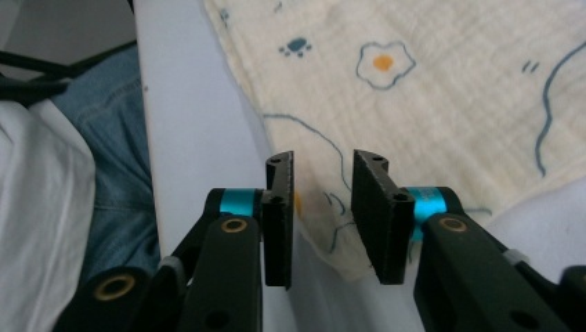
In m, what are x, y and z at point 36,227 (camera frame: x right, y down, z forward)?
(-0.192, 0.047, 0.224)

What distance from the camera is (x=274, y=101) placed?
0.151 m

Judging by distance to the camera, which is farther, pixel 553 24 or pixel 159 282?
pixel 553 24

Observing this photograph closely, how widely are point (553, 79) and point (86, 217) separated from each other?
1.031 ft

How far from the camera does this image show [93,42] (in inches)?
56.31

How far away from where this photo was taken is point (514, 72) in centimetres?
12.8

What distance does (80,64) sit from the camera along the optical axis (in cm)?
137.1

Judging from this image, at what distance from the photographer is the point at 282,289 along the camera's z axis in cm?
10.6

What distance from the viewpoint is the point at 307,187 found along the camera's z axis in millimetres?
123

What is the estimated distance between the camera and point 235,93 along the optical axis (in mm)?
160

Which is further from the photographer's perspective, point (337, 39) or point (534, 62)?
point (337, 39)

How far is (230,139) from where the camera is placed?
0.478 ft

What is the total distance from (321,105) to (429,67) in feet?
0.175

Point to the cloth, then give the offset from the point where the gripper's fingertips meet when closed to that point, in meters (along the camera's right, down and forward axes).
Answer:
(448, 90), offset (0.059, -0.039, 0.018)

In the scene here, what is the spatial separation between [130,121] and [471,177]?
0.301 meters

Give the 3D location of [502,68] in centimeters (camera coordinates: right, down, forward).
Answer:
(9.2, -4.2, 13.0)

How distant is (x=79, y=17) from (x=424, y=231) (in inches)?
80.73
